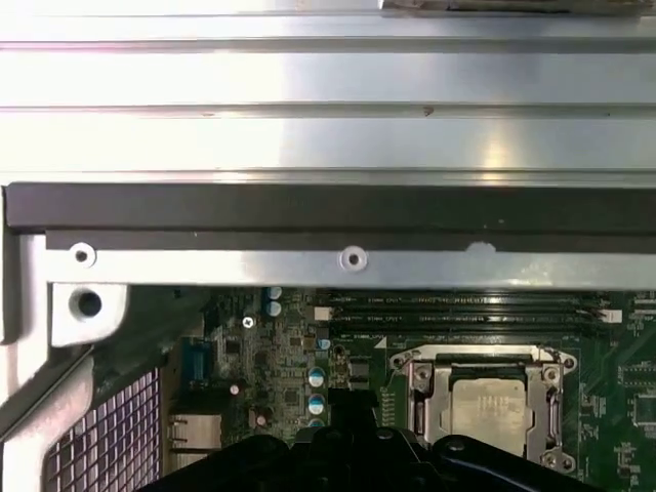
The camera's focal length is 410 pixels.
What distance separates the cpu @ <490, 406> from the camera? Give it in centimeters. Approx. 21.8 centimeters.
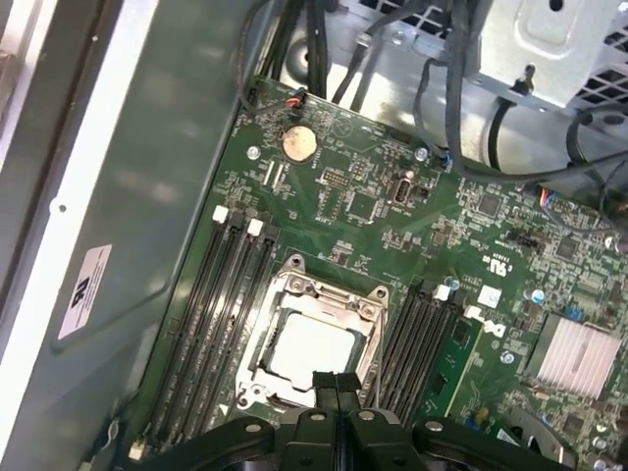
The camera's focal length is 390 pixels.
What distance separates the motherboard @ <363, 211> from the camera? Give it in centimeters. Approx. 24.0 centimeters.
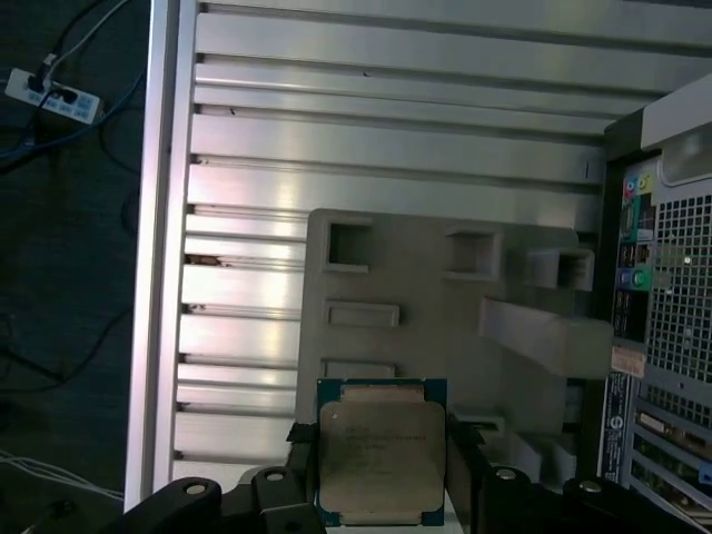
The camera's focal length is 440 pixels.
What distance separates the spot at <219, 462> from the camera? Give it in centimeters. Approx. 35.3 centimeters.
